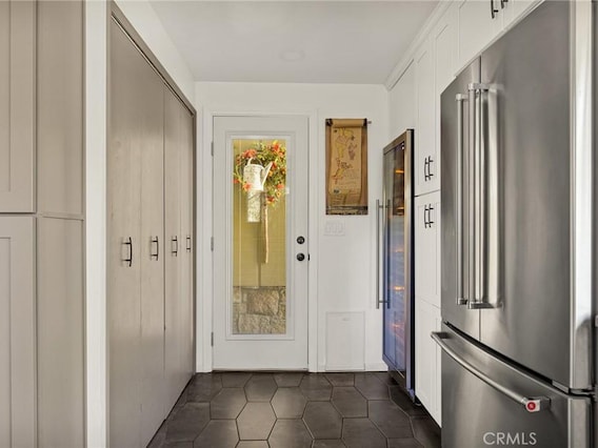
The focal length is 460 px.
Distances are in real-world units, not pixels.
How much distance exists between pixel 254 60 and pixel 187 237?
1.39 metres

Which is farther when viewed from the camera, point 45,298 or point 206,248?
point 206,248

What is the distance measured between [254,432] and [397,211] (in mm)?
1751

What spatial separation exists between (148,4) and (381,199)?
88.7 inches

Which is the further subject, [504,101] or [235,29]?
[235,29]

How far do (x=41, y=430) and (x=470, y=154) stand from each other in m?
1.65

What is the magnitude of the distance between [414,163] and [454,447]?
1.79 meters

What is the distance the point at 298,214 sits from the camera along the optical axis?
151 inches

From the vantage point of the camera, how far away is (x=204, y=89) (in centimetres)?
378

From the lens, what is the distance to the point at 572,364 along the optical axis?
1.15m

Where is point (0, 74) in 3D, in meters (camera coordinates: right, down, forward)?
(-0.89, -0.45, 1.35)

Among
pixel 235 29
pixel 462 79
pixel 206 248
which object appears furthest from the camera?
pixel 206 248

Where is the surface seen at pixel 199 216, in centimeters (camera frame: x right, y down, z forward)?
(-82, -7, 375)

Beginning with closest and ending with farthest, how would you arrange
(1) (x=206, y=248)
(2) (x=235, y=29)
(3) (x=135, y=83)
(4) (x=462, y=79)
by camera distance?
1. (4) (x=462, y=79)
2. (3) (x=135, y=83)
3. (2) (x=235, y=29)
4. (1) (x=206, y=248)

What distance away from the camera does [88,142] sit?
5.87 ft

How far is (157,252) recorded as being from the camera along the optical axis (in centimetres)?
261

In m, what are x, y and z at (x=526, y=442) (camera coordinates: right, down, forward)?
(0.66, 0.64, 1.34)

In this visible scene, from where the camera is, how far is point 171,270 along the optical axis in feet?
9.64

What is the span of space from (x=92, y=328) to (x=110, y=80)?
101 centimetres

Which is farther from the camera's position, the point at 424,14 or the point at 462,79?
the point at 424,14

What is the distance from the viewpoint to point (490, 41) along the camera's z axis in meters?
1.92

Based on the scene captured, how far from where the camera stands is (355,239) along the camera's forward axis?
12.6 ft

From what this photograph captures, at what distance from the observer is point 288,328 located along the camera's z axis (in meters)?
3.86
